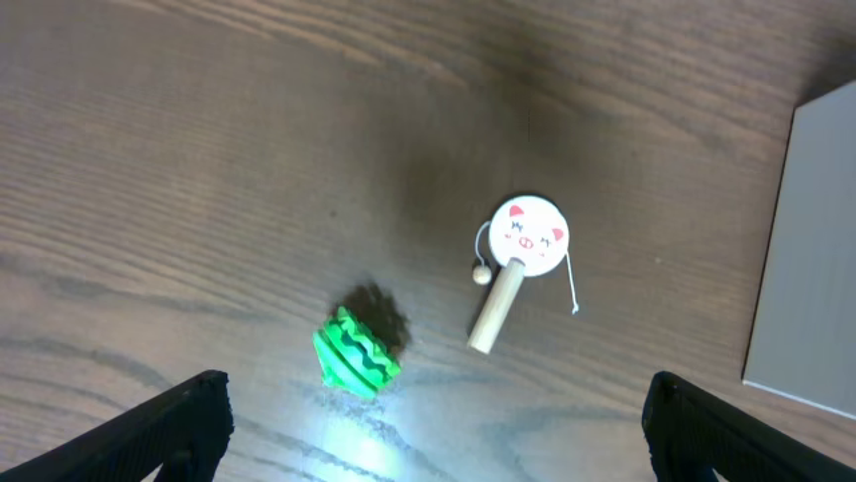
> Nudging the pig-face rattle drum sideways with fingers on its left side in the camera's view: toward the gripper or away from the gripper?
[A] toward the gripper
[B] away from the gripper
B
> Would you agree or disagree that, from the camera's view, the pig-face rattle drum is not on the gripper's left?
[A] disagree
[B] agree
B
